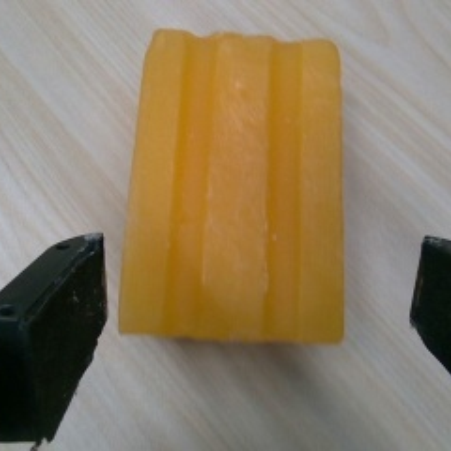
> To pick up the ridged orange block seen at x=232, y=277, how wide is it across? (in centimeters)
6.8
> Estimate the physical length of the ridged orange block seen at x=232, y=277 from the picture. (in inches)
4.1
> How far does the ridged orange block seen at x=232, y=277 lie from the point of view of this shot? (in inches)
5.0
